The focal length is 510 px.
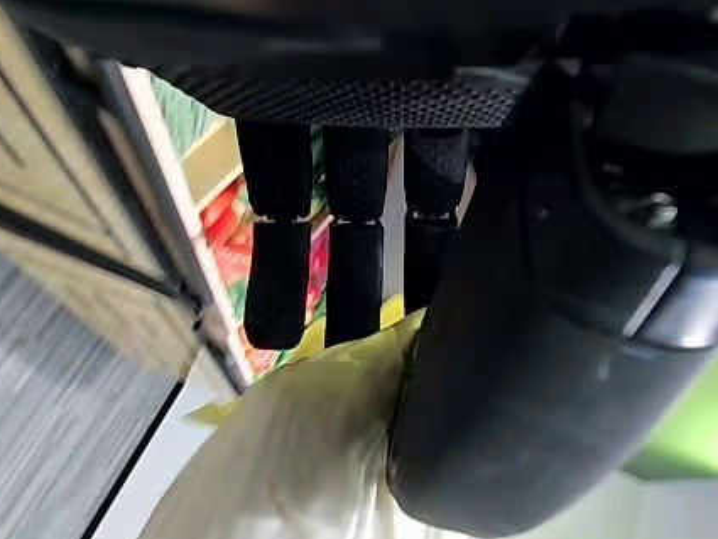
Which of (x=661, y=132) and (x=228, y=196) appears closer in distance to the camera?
(x=661, y=132)

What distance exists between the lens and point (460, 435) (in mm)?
72

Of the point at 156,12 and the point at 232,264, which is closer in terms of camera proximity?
the point at 156,12

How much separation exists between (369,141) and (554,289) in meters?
0.09

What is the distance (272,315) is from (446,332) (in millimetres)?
95

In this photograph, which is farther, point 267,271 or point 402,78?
point 267,271

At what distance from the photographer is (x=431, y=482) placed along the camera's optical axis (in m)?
0.08

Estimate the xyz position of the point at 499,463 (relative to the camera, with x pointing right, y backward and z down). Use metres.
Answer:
(0.020, -0.071, 0.028)

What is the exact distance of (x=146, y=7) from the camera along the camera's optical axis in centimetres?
5.2

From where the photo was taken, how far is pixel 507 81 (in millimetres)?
61

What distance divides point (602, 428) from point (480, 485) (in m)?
0.03

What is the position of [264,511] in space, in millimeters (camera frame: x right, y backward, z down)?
(-17, -94, 43)

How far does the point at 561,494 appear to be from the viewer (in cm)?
7.1

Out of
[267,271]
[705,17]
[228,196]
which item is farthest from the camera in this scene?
[228,196]

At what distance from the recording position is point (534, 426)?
6.3 centimetres

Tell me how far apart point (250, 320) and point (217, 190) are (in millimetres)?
493

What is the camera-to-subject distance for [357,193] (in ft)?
0.49

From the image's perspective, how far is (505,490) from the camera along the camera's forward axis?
75 mm

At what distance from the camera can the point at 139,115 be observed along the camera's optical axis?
43.9cm

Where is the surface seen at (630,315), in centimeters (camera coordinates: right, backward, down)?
(2.7, -4.9, 0.5)

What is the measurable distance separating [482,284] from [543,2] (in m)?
0.03

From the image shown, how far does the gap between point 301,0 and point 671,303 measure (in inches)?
1.78

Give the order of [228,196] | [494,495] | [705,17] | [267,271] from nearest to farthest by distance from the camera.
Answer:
[705,17] < [494,495] < [267,271] < [228,196]
